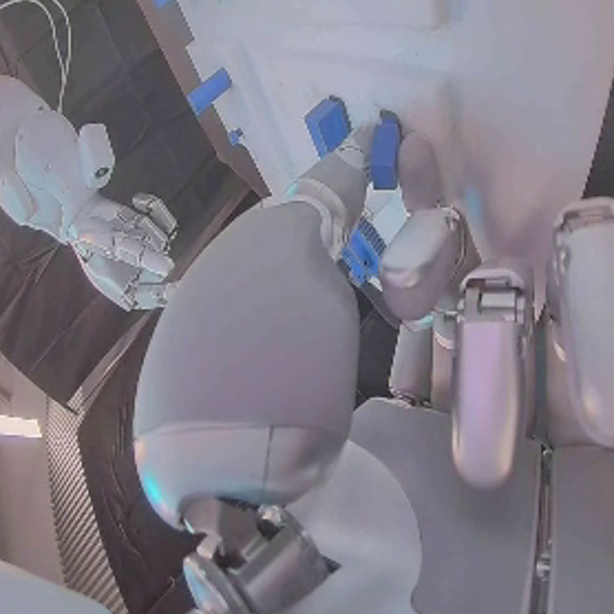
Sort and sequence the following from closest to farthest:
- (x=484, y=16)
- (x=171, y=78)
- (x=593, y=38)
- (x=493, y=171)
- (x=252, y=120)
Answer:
1. (x=593, y=38)
2. (x=484, y=16)
3. (x=493, y=171)
4. (x=252, y=120)
5. (x=171, y=78)

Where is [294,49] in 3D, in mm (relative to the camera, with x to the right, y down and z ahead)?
(-12, -111, 142)

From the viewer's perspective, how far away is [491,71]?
0.221 feet

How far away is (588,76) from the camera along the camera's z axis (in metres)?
0.044

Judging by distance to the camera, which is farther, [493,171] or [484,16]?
[493,171]

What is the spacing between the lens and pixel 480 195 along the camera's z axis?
0.106 metres

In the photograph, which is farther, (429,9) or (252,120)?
(252,120)

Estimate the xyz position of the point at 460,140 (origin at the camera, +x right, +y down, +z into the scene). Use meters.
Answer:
(0.057, -0.050, 0.096)

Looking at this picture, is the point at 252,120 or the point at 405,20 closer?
the point at 405,20

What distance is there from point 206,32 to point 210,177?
1.048 metres

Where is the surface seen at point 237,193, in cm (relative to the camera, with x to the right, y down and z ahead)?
(-32.2, -39.3, 131.2)

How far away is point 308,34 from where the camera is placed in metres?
0.125

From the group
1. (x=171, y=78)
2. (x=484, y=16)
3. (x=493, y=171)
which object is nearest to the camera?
(x=484, y=16)

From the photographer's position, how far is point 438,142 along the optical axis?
10.0cm

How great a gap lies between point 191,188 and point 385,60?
1.232 metres

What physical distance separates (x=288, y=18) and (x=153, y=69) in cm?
106.0

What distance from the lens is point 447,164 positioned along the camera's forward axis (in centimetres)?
10.6

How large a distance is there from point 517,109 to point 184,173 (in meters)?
1.257

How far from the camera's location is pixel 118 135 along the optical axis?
0.910 meters

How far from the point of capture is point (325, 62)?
0.127 m

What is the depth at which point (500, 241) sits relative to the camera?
0.114 m

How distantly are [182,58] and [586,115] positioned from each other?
555mm

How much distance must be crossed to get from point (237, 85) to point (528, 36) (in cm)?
23.1
